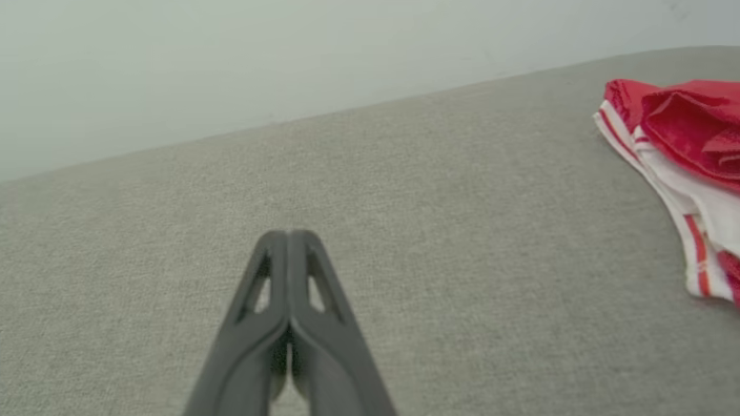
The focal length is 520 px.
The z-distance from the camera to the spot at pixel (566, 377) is 8.3 inches.
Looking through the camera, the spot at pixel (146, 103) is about 24.9 inches away.
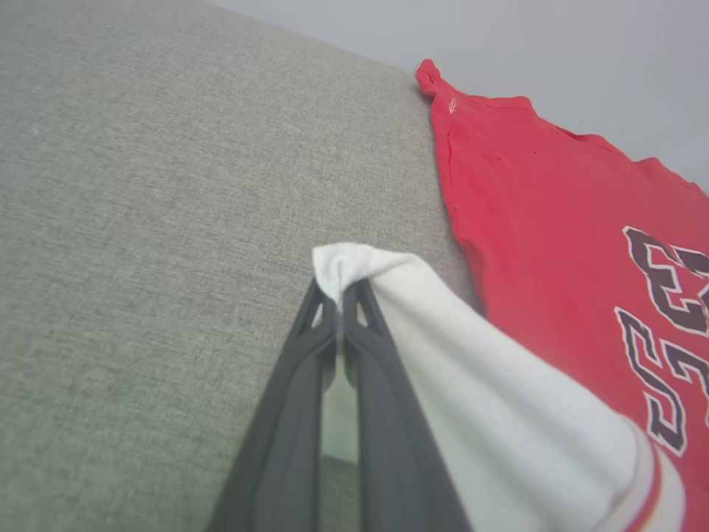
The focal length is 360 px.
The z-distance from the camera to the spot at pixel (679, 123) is 20.2 inches.
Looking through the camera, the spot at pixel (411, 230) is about 7.6 inches away.
